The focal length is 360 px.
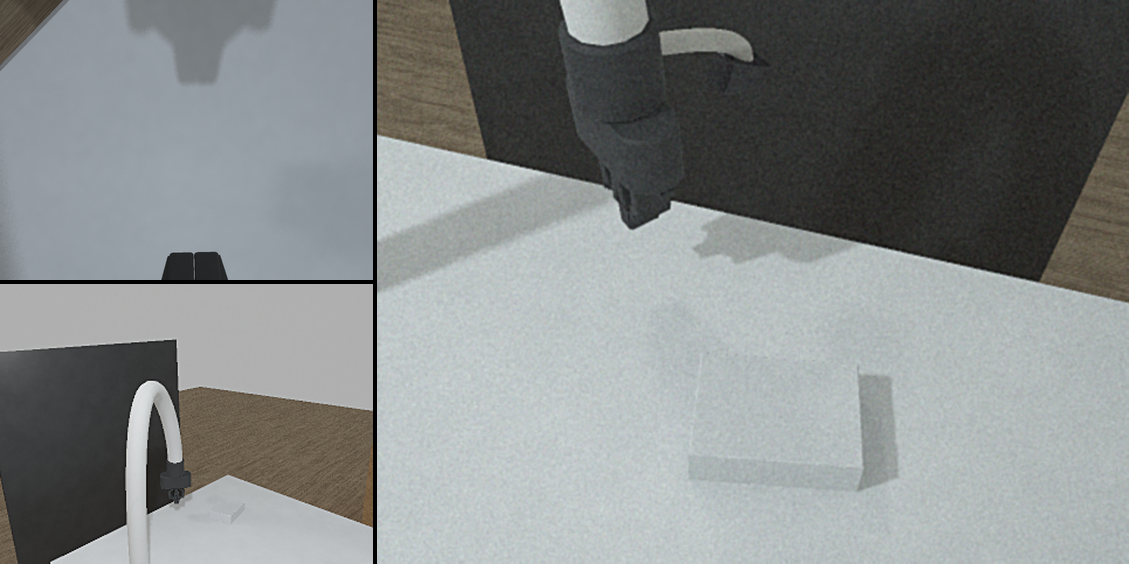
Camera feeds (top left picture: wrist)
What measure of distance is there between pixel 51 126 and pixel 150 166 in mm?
45

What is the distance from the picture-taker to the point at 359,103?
0.475 ft

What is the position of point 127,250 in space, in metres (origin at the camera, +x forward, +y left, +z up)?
(0.172, 0.028, -0.053)

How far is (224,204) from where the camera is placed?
162 millimetres

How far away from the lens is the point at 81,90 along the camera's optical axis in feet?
0.475

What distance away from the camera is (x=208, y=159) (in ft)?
0.507

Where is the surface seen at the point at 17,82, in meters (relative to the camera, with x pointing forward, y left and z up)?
(0.144, 0.068, 0.023)

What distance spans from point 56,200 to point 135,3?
0.094 metres

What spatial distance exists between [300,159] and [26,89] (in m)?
0.118

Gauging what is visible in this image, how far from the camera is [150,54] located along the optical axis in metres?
0.139

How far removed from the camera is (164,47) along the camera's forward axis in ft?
0.453

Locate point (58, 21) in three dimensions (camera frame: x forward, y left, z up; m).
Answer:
(0.135, 0.049, 0.045)

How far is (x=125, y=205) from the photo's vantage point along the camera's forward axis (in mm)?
163

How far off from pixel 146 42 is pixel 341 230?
12.2 cm

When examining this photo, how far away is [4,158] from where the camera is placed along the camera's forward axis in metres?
0.156

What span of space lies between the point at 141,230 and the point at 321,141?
0.297 ft

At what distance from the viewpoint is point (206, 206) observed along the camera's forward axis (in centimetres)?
16.3

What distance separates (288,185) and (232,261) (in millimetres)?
48
